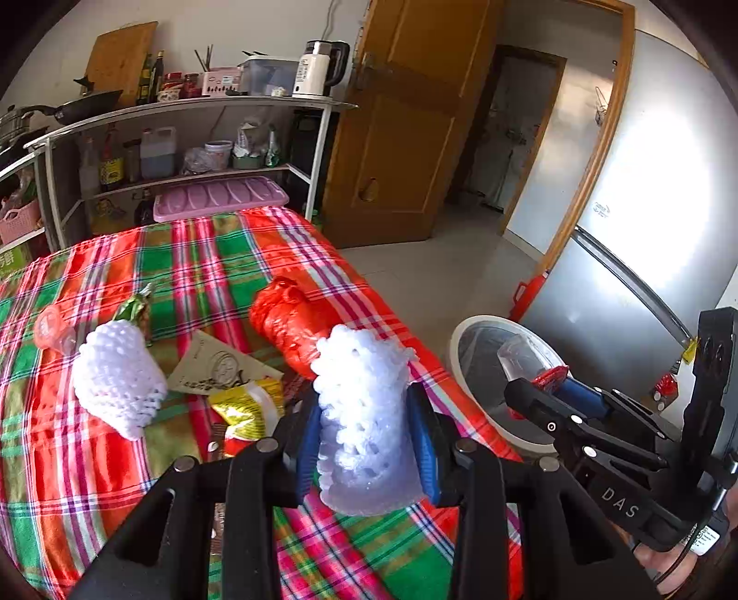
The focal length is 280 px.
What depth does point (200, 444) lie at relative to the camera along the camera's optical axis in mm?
157

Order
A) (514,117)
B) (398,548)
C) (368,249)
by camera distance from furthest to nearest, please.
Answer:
(514,117), (368,249), (398,548)

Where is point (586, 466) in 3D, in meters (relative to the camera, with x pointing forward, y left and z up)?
(0.073, -0.086, -0.058)

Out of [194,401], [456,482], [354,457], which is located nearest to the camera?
[456,482]

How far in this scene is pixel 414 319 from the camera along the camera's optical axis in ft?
3.864

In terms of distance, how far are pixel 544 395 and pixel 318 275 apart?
0.269 m

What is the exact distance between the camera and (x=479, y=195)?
2972 millimetres

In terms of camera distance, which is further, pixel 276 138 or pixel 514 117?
pixel 514 117

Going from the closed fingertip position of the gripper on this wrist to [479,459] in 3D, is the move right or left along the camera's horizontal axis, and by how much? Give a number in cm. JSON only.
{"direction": "right", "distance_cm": 3.2}

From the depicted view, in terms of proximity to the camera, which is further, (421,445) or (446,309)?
(446,309)

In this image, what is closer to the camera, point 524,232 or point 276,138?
point 276,138

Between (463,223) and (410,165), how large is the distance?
1.245 metres

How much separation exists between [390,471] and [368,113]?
128.6 cm

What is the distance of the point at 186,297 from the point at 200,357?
9.7 cm

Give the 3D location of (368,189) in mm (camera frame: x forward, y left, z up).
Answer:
(1278, -17, 616)

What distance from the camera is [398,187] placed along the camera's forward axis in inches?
53.62

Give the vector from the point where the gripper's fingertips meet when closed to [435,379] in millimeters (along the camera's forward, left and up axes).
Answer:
(122, -66, -22)

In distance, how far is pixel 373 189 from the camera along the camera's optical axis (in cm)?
129.5

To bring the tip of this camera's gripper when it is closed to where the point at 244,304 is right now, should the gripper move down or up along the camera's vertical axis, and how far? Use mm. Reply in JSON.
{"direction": "up", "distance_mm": 48}

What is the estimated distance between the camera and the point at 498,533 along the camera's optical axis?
4.2 centimetres

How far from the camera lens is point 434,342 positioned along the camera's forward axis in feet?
3.627

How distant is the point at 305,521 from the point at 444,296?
1.313 m

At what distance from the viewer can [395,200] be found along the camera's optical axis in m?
1.411

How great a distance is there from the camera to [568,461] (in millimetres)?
88

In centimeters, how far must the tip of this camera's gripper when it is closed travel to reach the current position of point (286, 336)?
9.2

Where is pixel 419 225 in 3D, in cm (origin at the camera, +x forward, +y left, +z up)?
(163.7, -33.2, 55.9)

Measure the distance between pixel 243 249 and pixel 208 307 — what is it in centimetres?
11.6
